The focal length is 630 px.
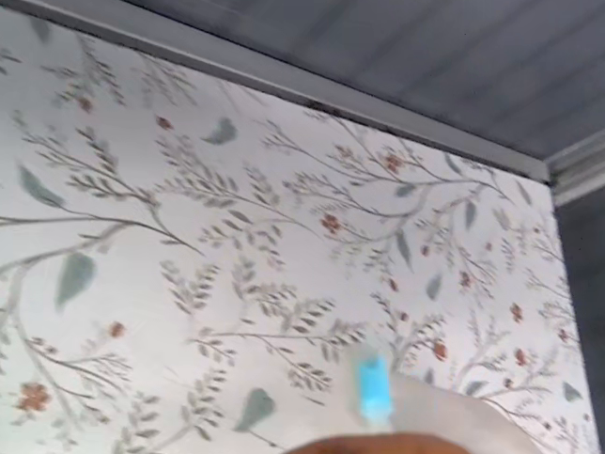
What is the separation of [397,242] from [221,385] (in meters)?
0.189

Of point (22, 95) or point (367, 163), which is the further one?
point (367, 163)

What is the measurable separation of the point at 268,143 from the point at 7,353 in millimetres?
208

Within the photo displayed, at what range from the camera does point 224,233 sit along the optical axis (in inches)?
16.01

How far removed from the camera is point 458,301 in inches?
20.23

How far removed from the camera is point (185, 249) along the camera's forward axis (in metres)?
0.387

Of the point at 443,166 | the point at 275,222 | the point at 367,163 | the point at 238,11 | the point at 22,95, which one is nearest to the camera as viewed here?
the point at 22,95

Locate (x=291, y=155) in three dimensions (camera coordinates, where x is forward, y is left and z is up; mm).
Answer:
(461, 4, 43)

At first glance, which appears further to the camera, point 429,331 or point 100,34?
point 429,331

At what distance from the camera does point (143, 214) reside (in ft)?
1.249

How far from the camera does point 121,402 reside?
1.099 ft

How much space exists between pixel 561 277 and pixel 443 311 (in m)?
0.194

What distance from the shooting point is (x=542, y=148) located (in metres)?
0.691

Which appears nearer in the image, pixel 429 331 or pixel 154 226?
pixel 154 226

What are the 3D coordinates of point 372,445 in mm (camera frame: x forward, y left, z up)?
(80, -9, -27)

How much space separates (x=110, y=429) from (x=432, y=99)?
0.391 meters

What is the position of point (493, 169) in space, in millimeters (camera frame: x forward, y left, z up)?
(607, -187, 50)

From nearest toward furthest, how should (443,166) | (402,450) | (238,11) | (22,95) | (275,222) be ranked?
1. (402,450)
2. (22,95)
3. (275,222)
4. (238,11)
5. (443,166)

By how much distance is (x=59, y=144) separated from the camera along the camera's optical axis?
1.210ft

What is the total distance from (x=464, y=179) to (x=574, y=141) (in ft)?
0.622

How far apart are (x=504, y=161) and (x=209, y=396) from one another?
1.345 feet

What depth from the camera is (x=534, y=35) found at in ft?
1.662

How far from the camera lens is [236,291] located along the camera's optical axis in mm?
396
